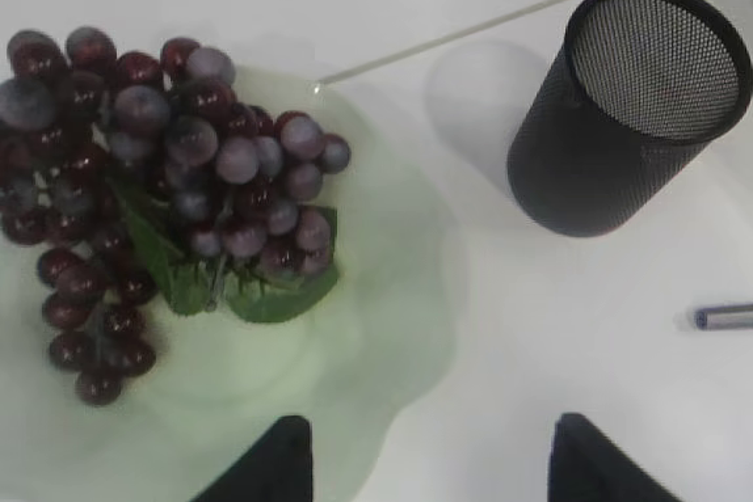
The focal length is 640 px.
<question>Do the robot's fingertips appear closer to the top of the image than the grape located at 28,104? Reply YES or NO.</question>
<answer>NO.</answer>
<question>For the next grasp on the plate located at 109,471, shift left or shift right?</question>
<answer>Left.</answer>
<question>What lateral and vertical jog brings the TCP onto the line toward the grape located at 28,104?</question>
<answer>140 millimeters to the left / 52 millimeters up.</answer>
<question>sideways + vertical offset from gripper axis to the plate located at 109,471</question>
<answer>142 millimeters to the left / 107 millimeters down.</answer>
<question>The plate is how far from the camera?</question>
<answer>Approx. 290 millimeters.</answer>
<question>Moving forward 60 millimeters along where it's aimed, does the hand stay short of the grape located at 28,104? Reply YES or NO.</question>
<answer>YES.</answer>
